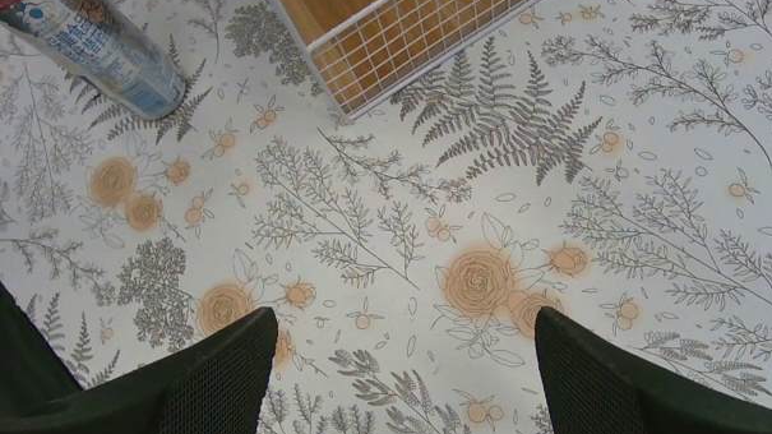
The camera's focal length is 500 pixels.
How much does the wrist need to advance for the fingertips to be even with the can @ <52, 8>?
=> approximately 7.9 in
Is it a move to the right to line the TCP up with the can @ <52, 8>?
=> no
